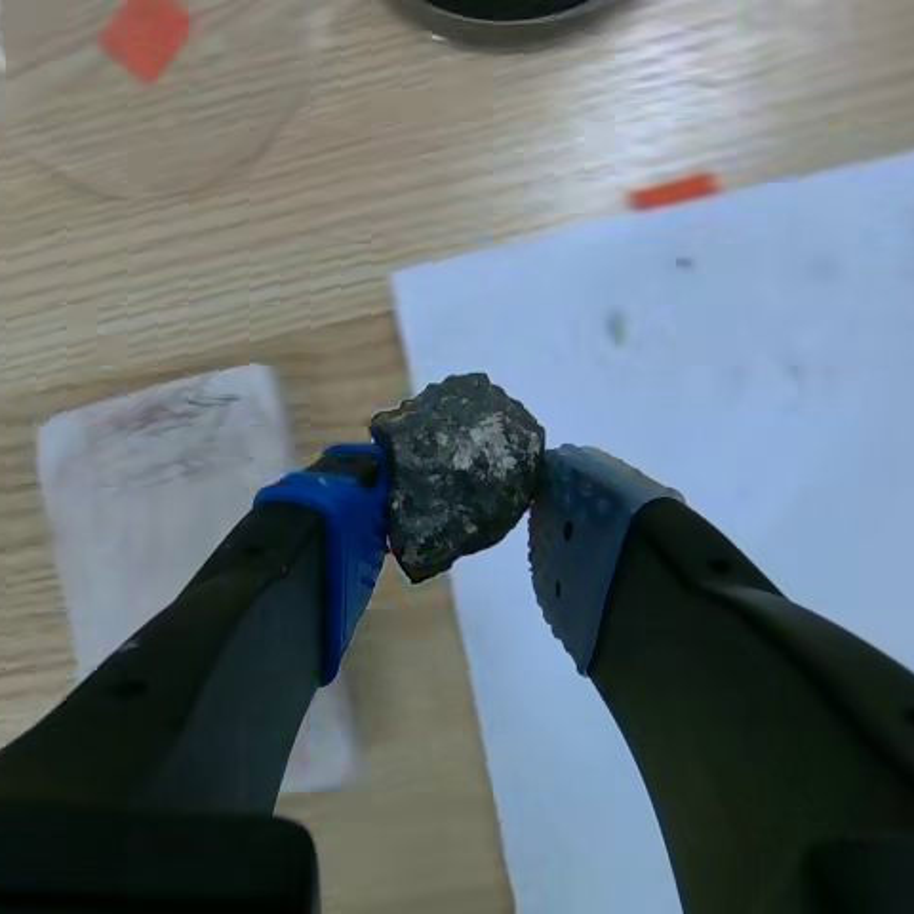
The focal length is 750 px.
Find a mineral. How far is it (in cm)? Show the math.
Pixel: (461, 467)
Edge pixels: (387, 504), (538, 423)
Span in pixels = sqrt((538 - 387)**2 + (504 - 423)**2) = 171 px
Actual span ~ 2.8 cm
Distance = focal length * actual span / span in pixels = 750 * 2.8 / 171 = 12.3 cm
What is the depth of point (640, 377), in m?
0.175
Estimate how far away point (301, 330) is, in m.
0.185
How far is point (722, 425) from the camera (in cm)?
17.3
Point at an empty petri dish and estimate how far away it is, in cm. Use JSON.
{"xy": [153, 98], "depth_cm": 19.1}
